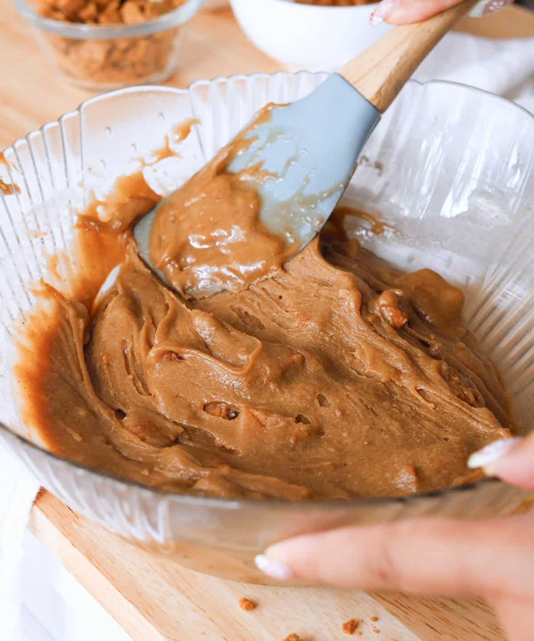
**Question:** how long the cookie butter batter at (255,359) in real life
**Answer:** around 0.148 m

**Question:** Longest visible extent of the gray spatula head at (301,160)?
**Answer:** around 0.089 m

**Question:** Along the viewing direction, how far away is the gray spatula head at (301,160)?
**Answer:** around 0.356 m

**Question:** Let me know the depth of the cookie butter batter at (255,359).
**Answer:** around 0.319 m

